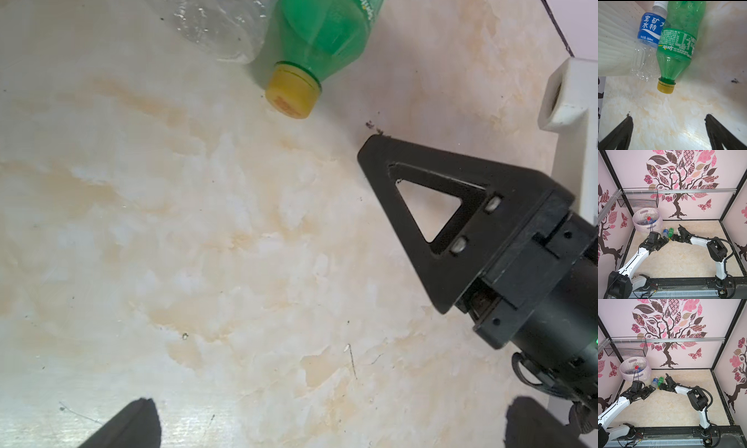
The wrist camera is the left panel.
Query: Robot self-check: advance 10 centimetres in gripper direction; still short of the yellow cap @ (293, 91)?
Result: yep
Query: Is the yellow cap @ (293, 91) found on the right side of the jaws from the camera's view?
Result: nope
